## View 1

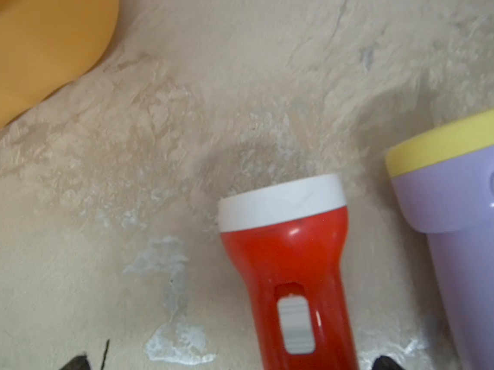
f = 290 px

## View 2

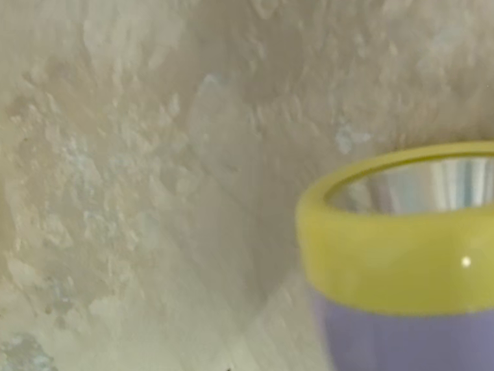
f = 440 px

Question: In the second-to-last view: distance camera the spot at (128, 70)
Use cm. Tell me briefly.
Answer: The depth of the spot at (128, 70) is 15.4 cm.

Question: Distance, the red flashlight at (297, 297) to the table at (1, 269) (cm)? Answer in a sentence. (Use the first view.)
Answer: In the real scene, the red flashlight at (297, 297) and the table at (1, 269) are separated by 15.4 cm, point to point.

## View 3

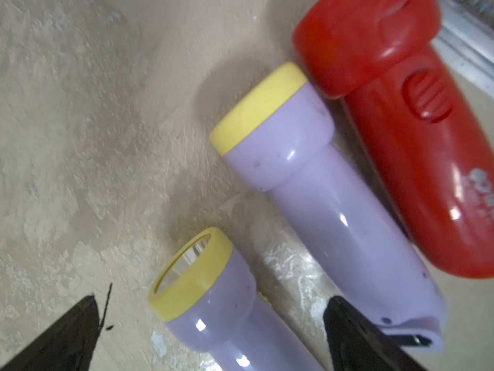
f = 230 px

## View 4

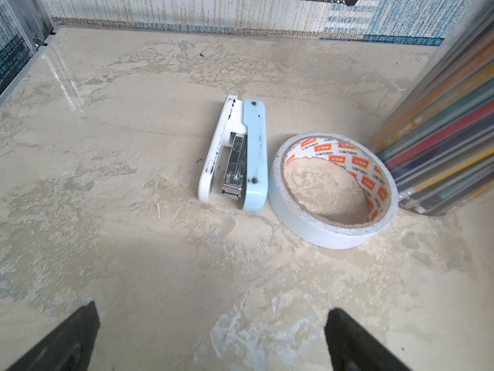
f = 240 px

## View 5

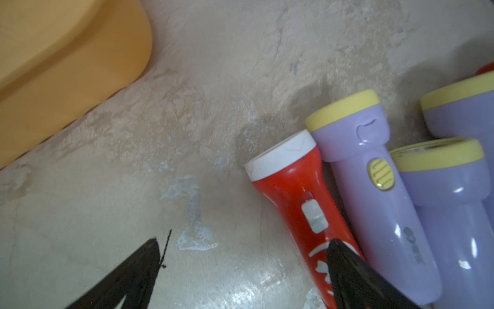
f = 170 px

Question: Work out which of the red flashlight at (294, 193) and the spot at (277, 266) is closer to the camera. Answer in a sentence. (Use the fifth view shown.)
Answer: In the depth comparison of the red flashlight at (294, 193) and the spot at (277, 266), the closer one is the red flashlight at (294, 193).

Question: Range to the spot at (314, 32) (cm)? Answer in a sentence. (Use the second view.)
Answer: The range from the camera to the spot at (314, 32) is 9.6 cm.

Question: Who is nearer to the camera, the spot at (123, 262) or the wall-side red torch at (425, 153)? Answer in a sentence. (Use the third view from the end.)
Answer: Between the wall-side red torch at (425, 153) and the spot at (123, 262), the nearer to the camera turns out to be the wall-side red torch at (425, 153).

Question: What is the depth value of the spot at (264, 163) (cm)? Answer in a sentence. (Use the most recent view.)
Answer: From where the picture was taken, the spot at (264, 163) is about 10.3 cm away.

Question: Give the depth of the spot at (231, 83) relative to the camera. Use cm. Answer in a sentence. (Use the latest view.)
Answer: The estimated depth of the spot at (231, 83) from the camera is 15.2 cm.

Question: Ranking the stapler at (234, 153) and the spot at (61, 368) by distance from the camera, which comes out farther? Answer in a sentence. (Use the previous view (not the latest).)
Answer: Between the stapler at (234, 153) and the spot at (61, 368), the one lying at greater depth is the stapler at (234, 153).

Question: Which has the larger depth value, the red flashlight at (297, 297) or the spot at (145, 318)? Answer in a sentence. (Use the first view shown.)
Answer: Of the red flashlight at (297, 297) and the spot at (145, 318), the more remote from the camera is the spot at (145, 318).

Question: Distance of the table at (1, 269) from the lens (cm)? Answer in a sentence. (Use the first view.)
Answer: From the lens, the table at (1, 269) is about 14.2 cm away.

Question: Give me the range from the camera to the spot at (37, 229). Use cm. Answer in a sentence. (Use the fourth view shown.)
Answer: Measured from the camera, the spot at (37, 229) is 15.5 cm away.

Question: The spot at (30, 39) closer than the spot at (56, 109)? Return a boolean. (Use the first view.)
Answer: true

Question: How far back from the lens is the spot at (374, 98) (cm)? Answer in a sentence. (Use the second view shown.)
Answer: Relative to the camera, the spot at (374, 98) sits at a depth of 9.2 cm.

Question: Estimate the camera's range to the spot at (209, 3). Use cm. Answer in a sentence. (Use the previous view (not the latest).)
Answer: Relative to the camera, the spot at (209, 3) sits at a depth of 32.4 cm.

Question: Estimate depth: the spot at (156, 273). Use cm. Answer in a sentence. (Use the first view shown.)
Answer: The distance between the lens and the spot at (156, 273) is 13.8 cm.

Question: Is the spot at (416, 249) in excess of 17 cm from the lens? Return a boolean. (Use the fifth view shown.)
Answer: false

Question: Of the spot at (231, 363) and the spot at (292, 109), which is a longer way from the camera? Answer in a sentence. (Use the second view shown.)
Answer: Between the spot at (231, 363) and the spot at (292, 109), the one lying at greater depth is the spot at (231, 363).

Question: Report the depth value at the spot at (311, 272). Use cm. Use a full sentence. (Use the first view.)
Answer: The camera's distance to the spot at (311, 272) comes out to 9.0 cm.

